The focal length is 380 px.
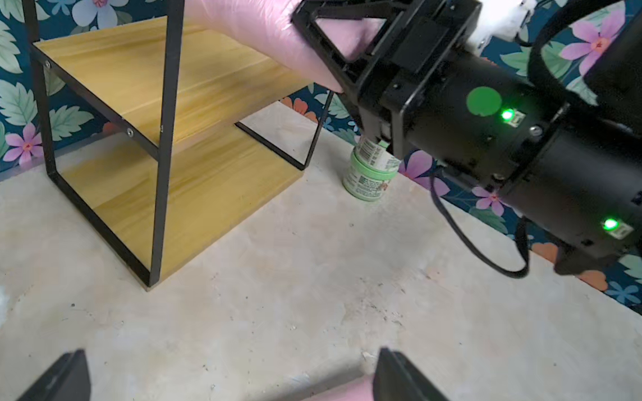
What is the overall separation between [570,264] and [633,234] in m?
0.025

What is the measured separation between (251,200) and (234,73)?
0.174 meters

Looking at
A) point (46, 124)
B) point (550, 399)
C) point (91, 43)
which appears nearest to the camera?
point (91, 43)

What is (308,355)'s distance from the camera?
0.396 metres

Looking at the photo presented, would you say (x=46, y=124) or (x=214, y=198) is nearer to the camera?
(x=46, y=124)

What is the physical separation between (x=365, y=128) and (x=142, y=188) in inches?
13.76

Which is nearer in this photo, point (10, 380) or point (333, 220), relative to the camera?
point (10, 380)

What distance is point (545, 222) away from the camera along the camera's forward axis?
0.189 m

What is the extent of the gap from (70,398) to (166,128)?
0.202 meters

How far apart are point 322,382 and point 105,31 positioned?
1.339 feet

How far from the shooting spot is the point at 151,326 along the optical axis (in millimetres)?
353

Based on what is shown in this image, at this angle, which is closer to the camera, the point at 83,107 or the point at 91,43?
the point at 91,43

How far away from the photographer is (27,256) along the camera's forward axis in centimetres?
34.8

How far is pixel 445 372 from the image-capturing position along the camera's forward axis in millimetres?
443

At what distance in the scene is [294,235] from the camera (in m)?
0.500

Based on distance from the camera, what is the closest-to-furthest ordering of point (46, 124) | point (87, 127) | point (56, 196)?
point (46, 124)
point (56, 196)
point (87, 127)

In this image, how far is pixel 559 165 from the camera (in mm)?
178

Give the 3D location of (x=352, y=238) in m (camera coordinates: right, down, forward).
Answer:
(0.034, 0.045, 0.531)

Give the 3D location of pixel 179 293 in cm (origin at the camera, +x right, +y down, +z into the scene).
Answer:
(-15.1, 9.2, 38.8)

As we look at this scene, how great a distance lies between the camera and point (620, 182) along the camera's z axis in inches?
6.84

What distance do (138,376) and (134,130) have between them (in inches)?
7.97

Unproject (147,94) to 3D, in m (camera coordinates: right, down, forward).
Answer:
(-0.155, -0.088, 0.306)

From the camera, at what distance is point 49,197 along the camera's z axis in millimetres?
404
